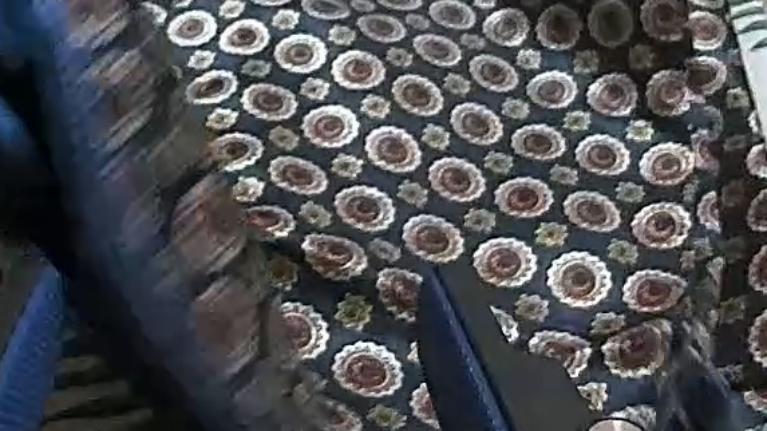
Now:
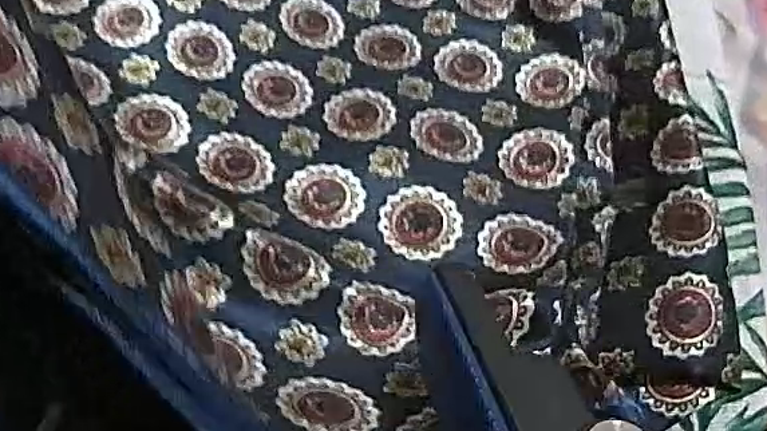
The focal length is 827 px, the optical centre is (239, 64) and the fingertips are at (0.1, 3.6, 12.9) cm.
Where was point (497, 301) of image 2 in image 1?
[638, 333]
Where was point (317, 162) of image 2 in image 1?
[496, 236]
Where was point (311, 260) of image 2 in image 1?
[500, 317]
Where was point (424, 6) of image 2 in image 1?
[563, 107]
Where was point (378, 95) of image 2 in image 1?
[536, 182]
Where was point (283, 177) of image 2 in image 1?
[470, 248]
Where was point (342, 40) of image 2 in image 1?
[501, 138]
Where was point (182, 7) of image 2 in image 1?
[375, 114]
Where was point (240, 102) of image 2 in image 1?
[429, 190]
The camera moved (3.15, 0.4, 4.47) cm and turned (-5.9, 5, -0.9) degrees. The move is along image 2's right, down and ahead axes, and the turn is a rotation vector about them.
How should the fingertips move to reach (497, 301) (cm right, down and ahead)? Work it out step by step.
In image 1: (638, 333)
Lens distortion: too large to triangulate
Estimated depth ≈ 13.6 cm
Right of the camera ≈ 4.5 cm
Down from the camera ≈ 4.2 cm
Offset = (right, down, depth) - fingertips = (4.5, 4.2, 13.6) - (0.1, 3.6, 12.9) = (4.4, 0.6, 0.7) cm
Would closing now pinch that exact spot? maybe
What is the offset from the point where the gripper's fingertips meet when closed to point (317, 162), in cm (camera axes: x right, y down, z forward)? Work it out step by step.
In image 1: (496, 236)
Lens distortion: too large to triangulate
Estimated depth ≈ 16.3 cm
Right of the camera = (x - centre x) × depth / focal length = (317 - 239) × 16.3 / 827 = 1.5 cm
Down from the camera = (y - centre y) × depth / focal length = (162 - 64) × 16.3 / 827 = 1.9 cm
Offset = (right, down, depth) - fingertips = (1.5, 1.9, 16.3) - (0.1, 3.6, 12.9) = (1.4, -1.7, 3.4) cm
Would closing now pinch that exact spot? no
